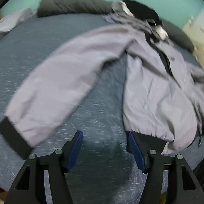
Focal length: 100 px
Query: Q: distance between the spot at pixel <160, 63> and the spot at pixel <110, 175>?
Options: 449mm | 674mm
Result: 449mm
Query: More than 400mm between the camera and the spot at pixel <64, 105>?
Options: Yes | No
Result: No
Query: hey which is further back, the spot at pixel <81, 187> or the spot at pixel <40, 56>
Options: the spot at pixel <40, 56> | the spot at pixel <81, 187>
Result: the spot at pixel <40, 56>
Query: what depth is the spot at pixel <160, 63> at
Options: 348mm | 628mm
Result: 348mm
